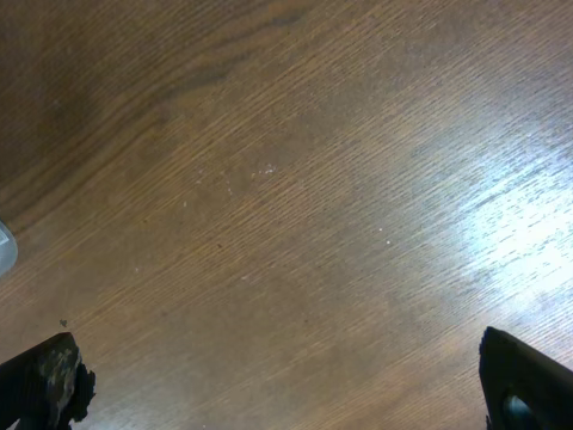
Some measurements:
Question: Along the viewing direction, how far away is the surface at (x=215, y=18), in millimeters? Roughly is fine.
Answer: 210 mm.

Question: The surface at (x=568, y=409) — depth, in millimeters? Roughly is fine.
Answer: 69 mm.

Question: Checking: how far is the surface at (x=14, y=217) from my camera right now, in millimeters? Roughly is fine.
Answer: 237 mm.

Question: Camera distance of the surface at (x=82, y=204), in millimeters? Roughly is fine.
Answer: 236 mm.

